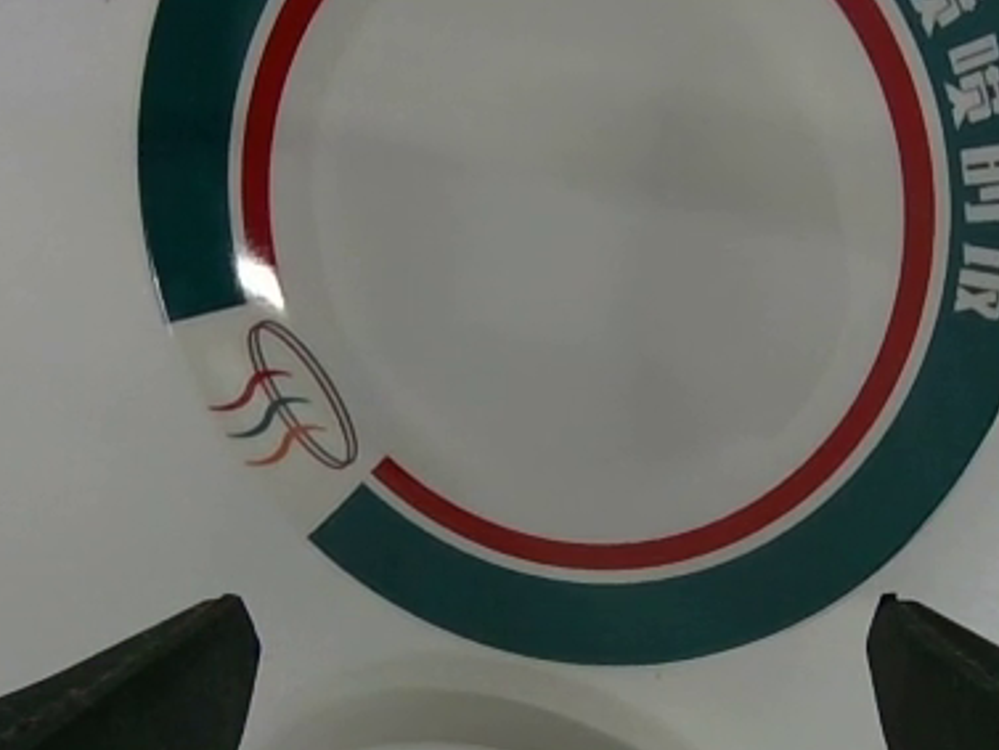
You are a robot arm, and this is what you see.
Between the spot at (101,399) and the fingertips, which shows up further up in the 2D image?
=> the spot at (101,399)
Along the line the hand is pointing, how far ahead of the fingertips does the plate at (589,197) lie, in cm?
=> 11.4
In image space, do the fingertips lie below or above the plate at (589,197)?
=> below
